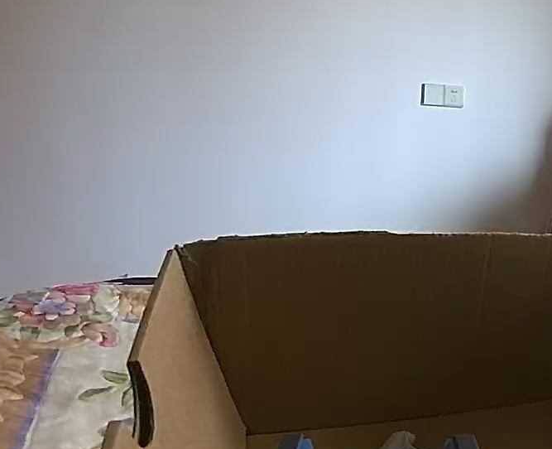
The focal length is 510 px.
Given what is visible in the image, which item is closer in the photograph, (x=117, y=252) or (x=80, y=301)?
(x=80, y=301)

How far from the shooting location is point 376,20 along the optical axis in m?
1.765

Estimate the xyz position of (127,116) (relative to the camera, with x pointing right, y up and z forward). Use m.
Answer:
(-0.549, 0.405, 1.792)

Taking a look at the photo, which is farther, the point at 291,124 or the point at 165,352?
the point at 291,124

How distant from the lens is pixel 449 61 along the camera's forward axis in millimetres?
1819

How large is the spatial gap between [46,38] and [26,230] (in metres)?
0.734

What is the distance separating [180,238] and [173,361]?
177.5 centimetres

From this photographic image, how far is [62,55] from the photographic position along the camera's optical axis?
5.577 feet

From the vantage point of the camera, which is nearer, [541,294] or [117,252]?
[541,294]

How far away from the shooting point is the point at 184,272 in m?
0.261

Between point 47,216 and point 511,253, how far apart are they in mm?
1900

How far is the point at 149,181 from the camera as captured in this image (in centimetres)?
186.7

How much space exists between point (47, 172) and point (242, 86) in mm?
796

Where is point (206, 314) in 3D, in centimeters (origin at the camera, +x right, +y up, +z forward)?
(-3.8, -4.7, 27.0)

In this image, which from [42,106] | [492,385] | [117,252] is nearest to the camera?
[492,385]

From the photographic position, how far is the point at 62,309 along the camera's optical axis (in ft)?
3.326

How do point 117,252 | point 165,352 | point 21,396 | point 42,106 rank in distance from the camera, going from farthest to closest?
point 117,252 > point 42,106 > point 21,396 > point 165,352

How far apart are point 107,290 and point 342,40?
1.212 m

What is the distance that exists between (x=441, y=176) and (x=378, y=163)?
267 millimetres

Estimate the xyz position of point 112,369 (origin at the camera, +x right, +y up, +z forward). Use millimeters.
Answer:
(-293, -236, 833)

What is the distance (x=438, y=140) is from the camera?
1.907 m

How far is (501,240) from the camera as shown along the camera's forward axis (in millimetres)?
270

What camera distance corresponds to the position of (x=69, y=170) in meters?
1.821
